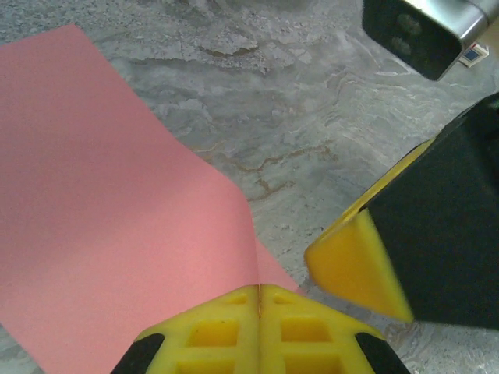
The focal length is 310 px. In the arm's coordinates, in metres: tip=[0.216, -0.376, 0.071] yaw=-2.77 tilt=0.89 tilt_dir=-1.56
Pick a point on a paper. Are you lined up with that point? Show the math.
Paper: pixel (118, 218)
Spot straight below the gripper: (211, 303)
Offset right in the image ≈ -0.045 m
Offset up in the image ≈ 0.035 m
Image right, in the arm's axes = (cos(yaw), sin(yaw)) = (cos(-2.77), sin(-2.77)) = (-0.932, -0.363)
Image up, in the arm's axes = (-sin(yaw), cos(yaw)) = (0.363, -0.932)
Move = offset right × image right + offset up × image up = -0.045 × (-0.932, -0.363) + 0.035 × (0.363, -0.932) = (0.055, -0.016) m
Target = tip + move = (0.216, -0.376) + (0.055, -0.016) = (0.271, -0.392) m
Distance to move = √(0.055² + (-0.016)²) = 0.057 m
Lined up (within 0.02 m)? 0.057 ≥ 0.02, so no
